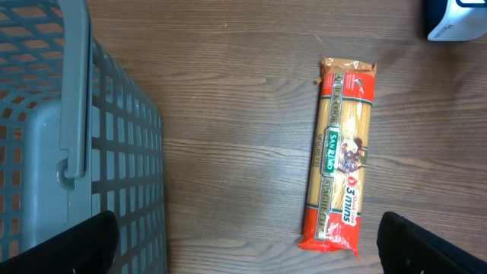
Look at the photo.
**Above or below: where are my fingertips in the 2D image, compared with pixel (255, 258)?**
In the 2D image, the fingertips are above pixel (255, 258).

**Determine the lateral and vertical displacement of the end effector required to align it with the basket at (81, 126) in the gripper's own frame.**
Shift 10.9cm left and 0.6cm up.

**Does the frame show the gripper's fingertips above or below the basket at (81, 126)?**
In the frame, the gripper's fingertips are below the basket at (81, 126).

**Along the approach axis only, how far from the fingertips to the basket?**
That'd be 8.0cm.

